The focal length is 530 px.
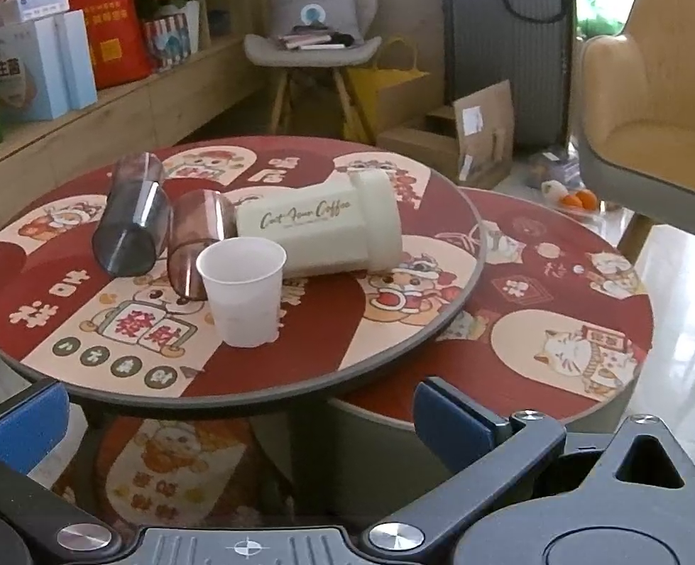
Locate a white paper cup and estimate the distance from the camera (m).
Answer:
[242, 294], 0.358 m

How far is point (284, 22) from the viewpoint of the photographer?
1718 millimetres

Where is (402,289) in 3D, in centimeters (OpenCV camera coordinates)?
(4.8, 0.6, 46.0)

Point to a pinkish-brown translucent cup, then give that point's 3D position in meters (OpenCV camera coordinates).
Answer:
(196,240), at (-0.121, -0.033, 0.412)

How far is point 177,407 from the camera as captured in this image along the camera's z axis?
340 millimetres

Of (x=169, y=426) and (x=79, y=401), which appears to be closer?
(x=79, y=401)

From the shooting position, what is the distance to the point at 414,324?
0.420m

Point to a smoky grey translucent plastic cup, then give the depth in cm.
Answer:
(132,216), 45.4 cm

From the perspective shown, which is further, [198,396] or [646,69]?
[646,69]

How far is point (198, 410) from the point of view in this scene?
344 millimetres

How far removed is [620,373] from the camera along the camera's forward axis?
0.440 meters

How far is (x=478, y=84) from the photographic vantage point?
1756mm

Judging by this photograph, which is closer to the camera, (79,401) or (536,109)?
(79,401)

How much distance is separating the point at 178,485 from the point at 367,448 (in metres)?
0.456

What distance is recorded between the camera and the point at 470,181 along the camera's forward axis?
4.990ft

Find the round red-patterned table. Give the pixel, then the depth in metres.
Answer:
(54,329), 0.402 metres

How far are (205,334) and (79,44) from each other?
0.966 meters

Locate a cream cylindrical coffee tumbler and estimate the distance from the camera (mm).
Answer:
(324, 223), 429 mm

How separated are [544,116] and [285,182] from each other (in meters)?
1.440

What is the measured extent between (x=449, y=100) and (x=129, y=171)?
151.0 centimetres

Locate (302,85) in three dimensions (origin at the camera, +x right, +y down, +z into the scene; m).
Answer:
(-0.156, -0.746, 1.912)

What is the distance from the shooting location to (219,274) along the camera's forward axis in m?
0.383
